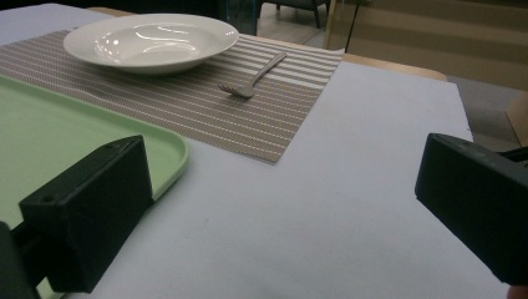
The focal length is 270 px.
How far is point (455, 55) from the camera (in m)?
1.296
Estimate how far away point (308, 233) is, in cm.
17.1
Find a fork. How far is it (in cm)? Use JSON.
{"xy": [244, 91], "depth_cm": 30.3}
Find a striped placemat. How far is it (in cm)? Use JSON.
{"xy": [181, 102], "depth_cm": 28.9}
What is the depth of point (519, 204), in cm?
6.2
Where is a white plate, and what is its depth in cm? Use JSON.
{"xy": [156, 44], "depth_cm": 40.0}
